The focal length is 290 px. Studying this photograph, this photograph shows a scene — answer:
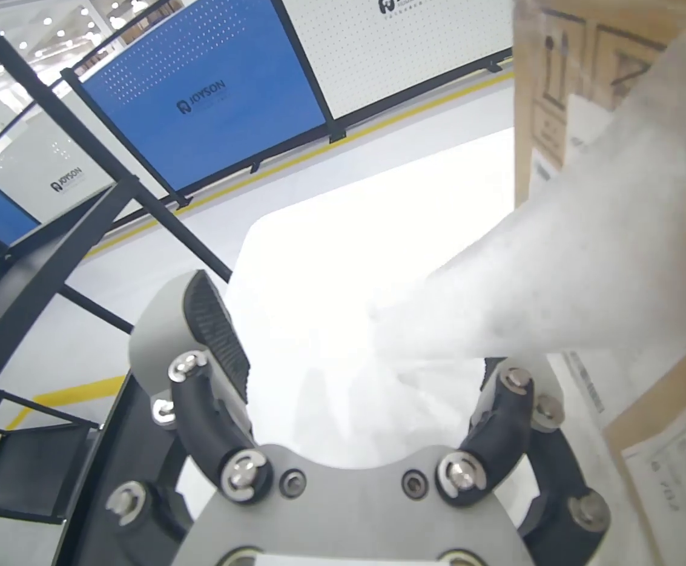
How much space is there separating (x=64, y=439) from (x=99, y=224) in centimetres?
127.3

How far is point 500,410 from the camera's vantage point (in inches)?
2.79

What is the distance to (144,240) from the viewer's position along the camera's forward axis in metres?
2.320

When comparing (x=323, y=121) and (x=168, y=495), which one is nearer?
(x=168, y=495)

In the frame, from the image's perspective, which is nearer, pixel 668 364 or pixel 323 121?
pixel 668 364

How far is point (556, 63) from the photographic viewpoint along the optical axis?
0.286ft

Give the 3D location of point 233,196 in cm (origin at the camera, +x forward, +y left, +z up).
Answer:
(228.9, 86.3, 68.5)

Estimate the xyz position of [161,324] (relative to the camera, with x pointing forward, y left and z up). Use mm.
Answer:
(89, 55, -13)

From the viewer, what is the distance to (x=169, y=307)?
0.302 ft

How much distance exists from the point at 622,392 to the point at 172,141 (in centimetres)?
275.8

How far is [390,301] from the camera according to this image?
224 mm

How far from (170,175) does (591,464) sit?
2907 mm

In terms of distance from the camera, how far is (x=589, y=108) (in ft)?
0.254

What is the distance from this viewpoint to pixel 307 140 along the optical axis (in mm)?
2279

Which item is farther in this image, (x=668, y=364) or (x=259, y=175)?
(x=259, y=175)

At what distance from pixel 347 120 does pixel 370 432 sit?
7.848 feet

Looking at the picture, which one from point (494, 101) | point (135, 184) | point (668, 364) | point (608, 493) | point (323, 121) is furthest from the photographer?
point (323, 121)

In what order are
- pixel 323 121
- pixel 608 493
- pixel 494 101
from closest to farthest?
pixel 608 493 → pixel 494 101 → pixel 323 121

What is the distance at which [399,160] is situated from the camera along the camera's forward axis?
1660 millimetres

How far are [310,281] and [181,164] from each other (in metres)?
2.589

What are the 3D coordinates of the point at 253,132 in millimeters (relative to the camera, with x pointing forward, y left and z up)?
(2187, 678, 1150)

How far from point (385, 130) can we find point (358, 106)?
1.053ft

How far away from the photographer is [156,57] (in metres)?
1.794
